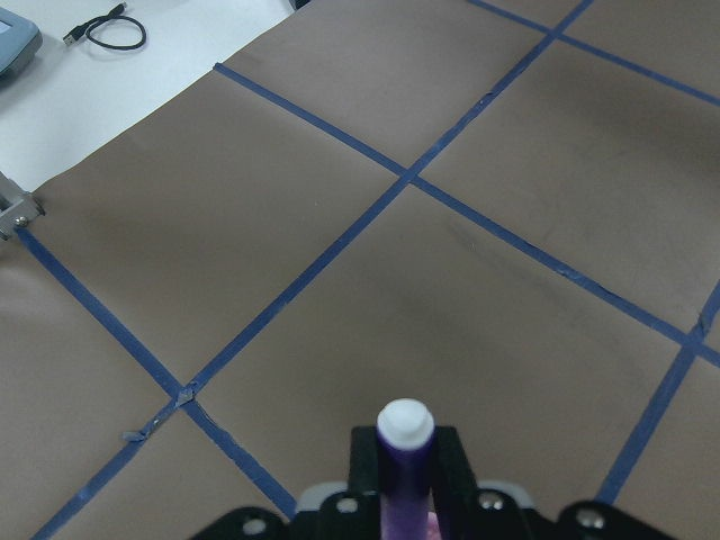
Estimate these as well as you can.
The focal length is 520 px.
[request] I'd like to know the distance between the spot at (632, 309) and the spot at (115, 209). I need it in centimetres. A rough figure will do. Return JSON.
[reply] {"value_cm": 41}
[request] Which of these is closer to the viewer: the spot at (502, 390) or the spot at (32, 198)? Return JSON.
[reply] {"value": "spot at (502, 390)"}
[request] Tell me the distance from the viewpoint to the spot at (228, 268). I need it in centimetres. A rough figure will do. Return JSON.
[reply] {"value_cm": 40}
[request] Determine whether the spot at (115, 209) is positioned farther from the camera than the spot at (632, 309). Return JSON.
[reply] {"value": true}
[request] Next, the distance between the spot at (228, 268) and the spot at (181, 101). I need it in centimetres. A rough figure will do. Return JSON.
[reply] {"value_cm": 20}
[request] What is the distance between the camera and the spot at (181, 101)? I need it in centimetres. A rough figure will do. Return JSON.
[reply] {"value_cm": 50}
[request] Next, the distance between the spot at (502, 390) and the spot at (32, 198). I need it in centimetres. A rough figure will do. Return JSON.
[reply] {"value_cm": 39}
